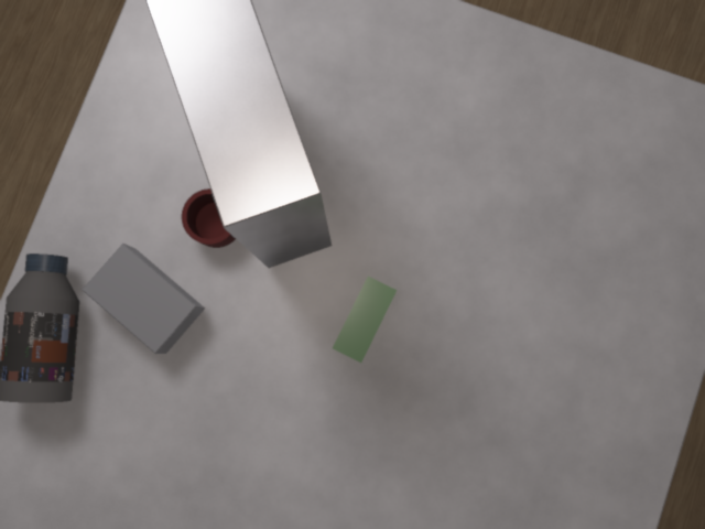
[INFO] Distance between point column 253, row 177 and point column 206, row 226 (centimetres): 21.0
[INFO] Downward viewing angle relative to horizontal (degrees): 84
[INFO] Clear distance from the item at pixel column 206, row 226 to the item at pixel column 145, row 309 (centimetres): 3.6
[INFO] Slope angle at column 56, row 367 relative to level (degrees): 54
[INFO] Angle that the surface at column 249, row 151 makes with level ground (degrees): 0
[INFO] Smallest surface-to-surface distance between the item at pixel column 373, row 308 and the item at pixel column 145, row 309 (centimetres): 10.6
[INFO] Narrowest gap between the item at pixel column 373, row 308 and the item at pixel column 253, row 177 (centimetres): 3.8
